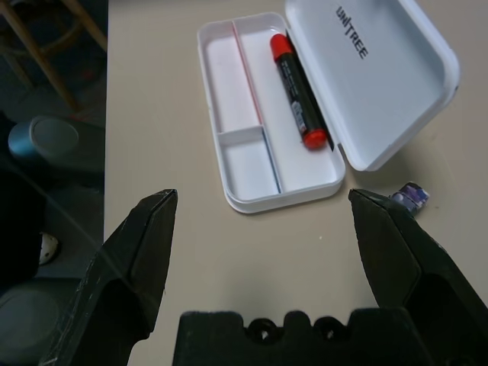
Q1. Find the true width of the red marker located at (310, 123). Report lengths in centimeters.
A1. 1.8 cm

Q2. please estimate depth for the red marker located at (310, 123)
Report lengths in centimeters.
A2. 22.9 cm

